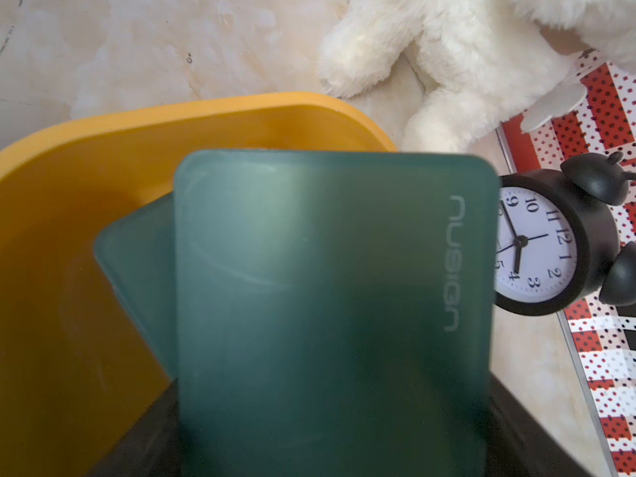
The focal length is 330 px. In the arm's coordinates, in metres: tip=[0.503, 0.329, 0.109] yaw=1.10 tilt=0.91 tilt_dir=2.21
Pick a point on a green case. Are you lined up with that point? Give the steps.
Green case: at (352, 220)
Spot straight below the gripper: (241, 354)
Error right in the image ≈ -0.018 m, after correcting for the viewing angle (in raw pixels, the point is right of the landing spot)
Error up in the image ≈ 0.036 m
Image right, in the arm's axes = (cos(yaw), sin(yaw)) = (cos(1.10), sin(1.10)) = (0.454, 0.891)
Image up, in the arm's axes = (-sin(yaw), cos(yaw)) = (-0.891, 0.454)
Move = error right × image right + error up × image up = -0.018 × (0.454, 0.891) + 0.036 × (-0.891, 0.454) = (-0.040, 0.000) m
Target = tip + move = (0.503, 0.329) + (-0.040, 0.000) = (0.463, 0.329) m
Length of the move = √((-0.040)² + 0.000²) = 0.040 m
Lined up (within 0.02 m)? 0.040 ≥ 0.02, so no
